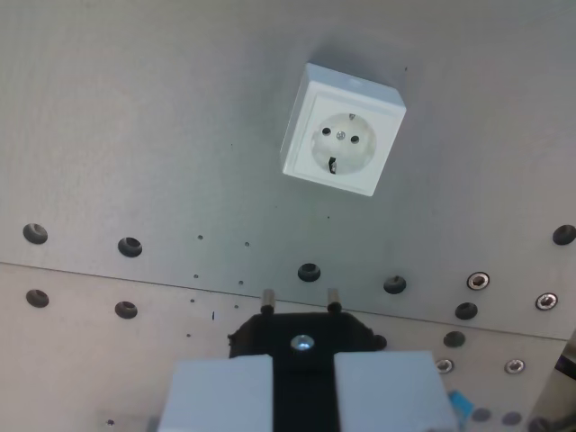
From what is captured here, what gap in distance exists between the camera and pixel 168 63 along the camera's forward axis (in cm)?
35.8

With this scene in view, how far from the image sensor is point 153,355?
0.473 m

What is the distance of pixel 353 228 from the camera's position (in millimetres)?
413

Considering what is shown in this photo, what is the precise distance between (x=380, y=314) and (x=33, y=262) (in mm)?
279

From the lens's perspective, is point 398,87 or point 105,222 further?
point 105,222

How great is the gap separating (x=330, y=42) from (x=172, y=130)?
4.80 inches

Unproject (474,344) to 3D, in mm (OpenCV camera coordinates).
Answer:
(157, 99, 465)

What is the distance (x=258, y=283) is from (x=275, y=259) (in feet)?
0.088

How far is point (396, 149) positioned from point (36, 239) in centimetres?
27.9

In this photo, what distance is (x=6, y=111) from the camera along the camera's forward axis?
1.228 ft

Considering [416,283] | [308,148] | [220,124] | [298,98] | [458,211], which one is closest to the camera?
[308,148]

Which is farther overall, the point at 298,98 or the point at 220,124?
the point at 220,124

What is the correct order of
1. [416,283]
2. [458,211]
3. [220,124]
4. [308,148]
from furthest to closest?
[416,283]
[458,211]
[220,124]
[308,148]

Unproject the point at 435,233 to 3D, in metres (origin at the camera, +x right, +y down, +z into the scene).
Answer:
(0.110, 0.005, 0.415)

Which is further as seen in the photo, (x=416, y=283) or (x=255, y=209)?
(x=416, y=283)

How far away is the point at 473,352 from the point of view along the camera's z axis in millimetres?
469

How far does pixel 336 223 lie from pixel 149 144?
14.7 centimetres

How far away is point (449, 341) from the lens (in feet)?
1.522

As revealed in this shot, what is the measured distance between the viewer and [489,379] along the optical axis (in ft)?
1.588

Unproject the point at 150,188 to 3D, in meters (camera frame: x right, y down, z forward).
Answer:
(-0.101, -0.028, 0.400)

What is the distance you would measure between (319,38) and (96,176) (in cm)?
18.5

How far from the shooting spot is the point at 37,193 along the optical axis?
403 millimetres

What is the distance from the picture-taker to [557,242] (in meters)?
0.419
